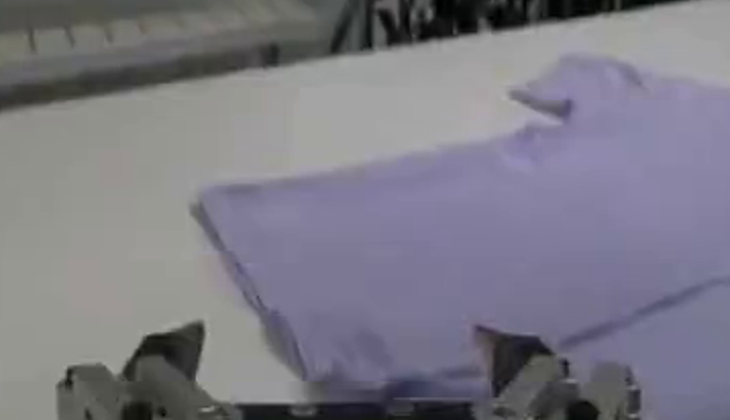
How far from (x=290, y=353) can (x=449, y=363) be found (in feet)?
0.27

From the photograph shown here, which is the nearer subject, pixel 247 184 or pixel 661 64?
pixel 247 184

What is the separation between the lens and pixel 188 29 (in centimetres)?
107.5

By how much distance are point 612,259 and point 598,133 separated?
19.0 cm

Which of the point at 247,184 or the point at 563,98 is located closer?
the point at 247,184

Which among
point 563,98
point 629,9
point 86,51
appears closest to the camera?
point 563,98

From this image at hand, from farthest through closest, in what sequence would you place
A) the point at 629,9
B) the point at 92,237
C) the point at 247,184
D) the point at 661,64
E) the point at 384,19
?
1. the point at 629,9
2. the point at 384,19
3. the point at 661,64
4. the point at 247,184
5. the point at 92,237

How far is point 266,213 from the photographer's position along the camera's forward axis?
1.538ft

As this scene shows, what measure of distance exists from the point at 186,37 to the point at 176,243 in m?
0.68

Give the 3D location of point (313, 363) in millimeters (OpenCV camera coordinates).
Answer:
(-27, 78, 344)

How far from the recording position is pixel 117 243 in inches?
17.19

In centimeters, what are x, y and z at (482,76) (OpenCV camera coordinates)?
(12.1, -14.1, 71.7)

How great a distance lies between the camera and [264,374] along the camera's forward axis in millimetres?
344

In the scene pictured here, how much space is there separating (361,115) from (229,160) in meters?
0.14

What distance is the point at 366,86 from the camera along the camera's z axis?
0.69m

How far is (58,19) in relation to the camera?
3.597ft

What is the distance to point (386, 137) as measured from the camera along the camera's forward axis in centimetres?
58.6

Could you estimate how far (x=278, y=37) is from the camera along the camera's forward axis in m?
1.10

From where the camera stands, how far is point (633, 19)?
90.1 cm

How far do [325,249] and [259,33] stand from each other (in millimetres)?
729

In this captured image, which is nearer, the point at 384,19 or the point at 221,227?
the point at 221,227

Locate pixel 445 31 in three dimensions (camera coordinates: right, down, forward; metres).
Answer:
(0.151, -0.344, 1.300)

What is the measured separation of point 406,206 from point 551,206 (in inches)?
3.98
